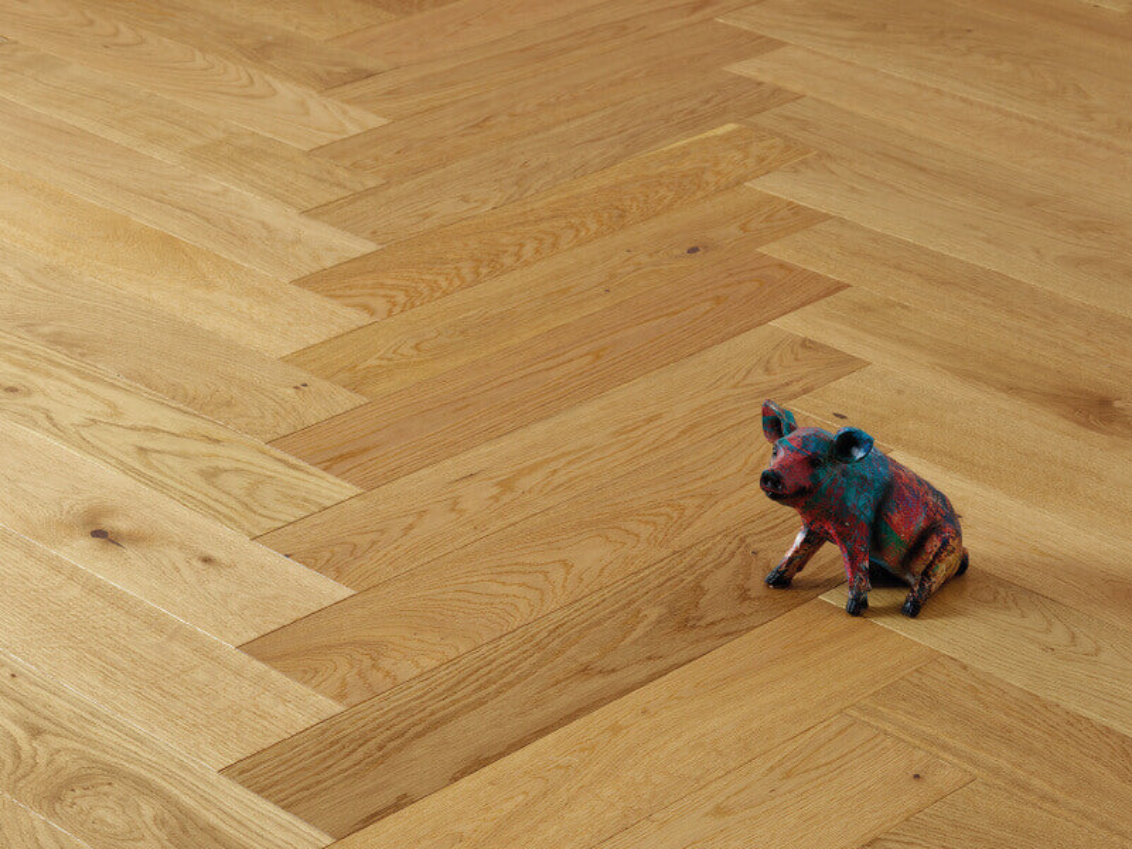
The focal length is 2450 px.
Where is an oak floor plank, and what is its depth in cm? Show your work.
Position in the image: (522, 686)
Edges: (268, 797), (828, 576)
Span in pixels = √((828 − 268)² + (797 − 576)²) = 602 px
True span ≈ 52.5 cm
Depth = focal length × true span / span in pixels = 2450 × 52.5 / 602 = 213.7 cm
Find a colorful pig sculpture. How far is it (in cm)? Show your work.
Position in the image: (861, 511)
Edges: (764, 435), (945, 579)
Span in pixels = √((945 − 764)² + (579 − 435)²) = 231 px
True span ≈ 20.6 cm
Depth = focal length × true span / span in pixels = 2450 × 20.6 / 231 = 218.5 cm
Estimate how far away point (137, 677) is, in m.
2.128
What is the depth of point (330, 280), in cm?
274.4
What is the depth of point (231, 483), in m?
2.383
